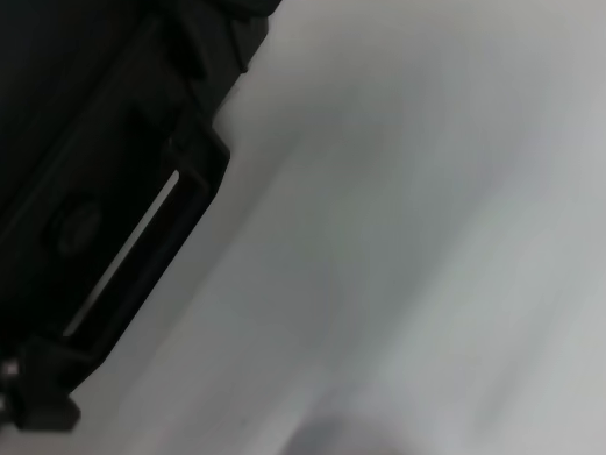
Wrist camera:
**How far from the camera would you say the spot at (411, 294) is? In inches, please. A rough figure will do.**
12 in

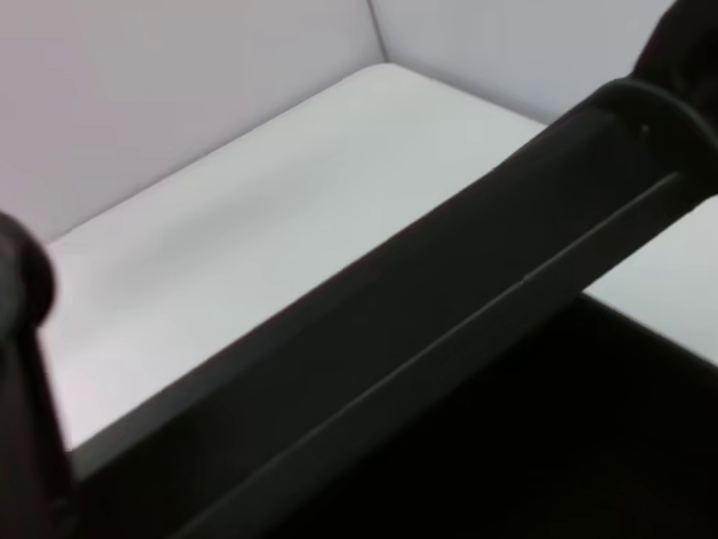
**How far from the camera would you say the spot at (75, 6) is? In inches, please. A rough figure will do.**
29 in

